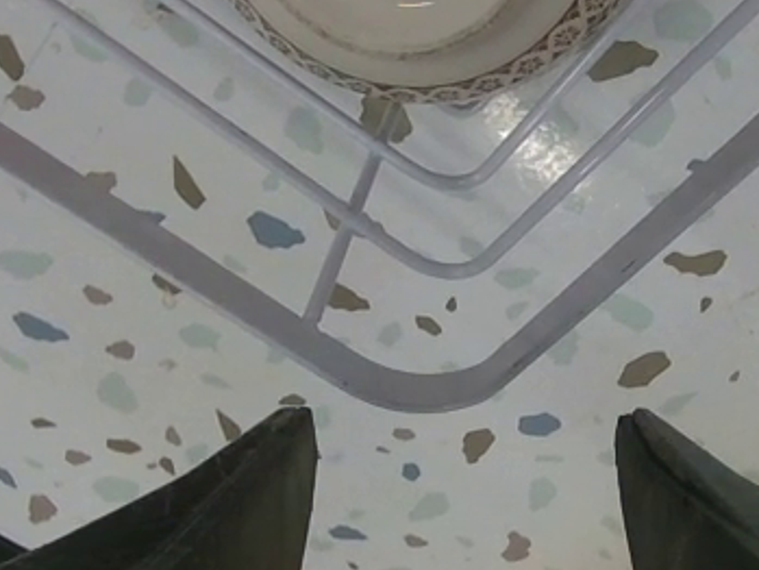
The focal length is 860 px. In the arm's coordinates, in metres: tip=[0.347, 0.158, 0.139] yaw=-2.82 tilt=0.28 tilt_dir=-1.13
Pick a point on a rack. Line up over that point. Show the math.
Rack: pixel (405, 390)
Spot straight below the gripper: (465, 351)
Offset right in the picture ≈ -0.012 m
Offset up in the picture ≈ -0.007 m
Picture right, in the arm's axes = (cos(yaw), sin(yaw)) = (cos(-2.82), sin(-2.82)) = (-0.949, -0.316)
Picture up, in the arm's axes = (-sin(yaw), cos(yaw)) = (0.316, -0.949)
Move = offset right × picture right + offset up × picture up = -0.012 × (-0.949, -0.316) + (-0.007) × (0.316, -0.949) = (0.009, 0.010) m
Goal = tip + move = (0.347, 0.158) + (0.009, 0.010) = (0.356, 0.168) m
Distance to move = √(0.009² + 0.010²) = 0.013 m
Already lined up (within 0.02 m)? 0.013 < 0.02, so yes
